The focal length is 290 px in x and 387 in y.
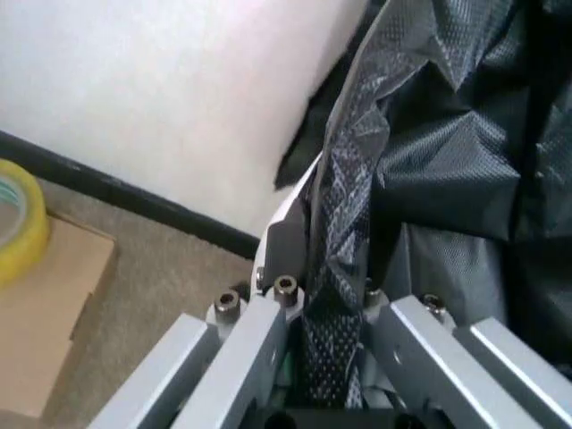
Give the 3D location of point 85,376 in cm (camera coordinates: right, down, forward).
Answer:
(-26.0, 15.7, 37.6)

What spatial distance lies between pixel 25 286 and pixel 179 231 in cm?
22.1

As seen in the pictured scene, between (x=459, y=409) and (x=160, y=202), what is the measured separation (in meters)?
0.491

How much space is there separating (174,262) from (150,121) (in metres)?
0.189

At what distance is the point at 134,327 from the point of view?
1.401ft

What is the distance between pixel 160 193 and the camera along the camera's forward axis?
477 millimetres

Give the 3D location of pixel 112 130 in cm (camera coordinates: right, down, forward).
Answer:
(-24.0, -9.0, 40.3)

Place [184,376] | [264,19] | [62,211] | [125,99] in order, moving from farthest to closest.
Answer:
[62,211] > [125,99] > [264,19] > [184,376]

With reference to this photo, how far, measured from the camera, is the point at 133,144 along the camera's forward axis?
16.35 inches

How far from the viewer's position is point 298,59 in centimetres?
32.6

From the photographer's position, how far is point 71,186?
1.501 ft

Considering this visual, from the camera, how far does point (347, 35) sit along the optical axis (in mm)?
310

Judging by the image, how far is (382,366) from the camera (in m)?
0.087

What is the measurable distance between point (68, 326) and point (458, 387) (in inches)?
16.20

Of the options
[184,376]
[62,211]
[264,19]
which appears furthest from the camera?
[62,211]

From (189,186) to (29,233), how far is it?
7.84 inches

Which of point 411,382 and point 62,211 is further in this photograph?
point 62,211

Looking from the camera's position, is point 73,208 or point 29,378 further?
point 73,208

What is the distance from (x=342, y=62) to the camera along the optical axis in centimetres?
32.5

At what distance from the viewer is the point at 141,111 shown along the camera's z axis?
38.1 cm

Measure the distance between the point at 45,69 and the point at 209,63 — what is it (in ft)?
0.679

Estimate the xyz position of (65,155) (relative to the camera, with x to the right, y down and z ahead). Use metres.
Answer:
(-0.332, -0.071, 0.437)

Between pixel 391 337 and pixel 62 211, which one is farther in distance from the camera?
pixel 62 211
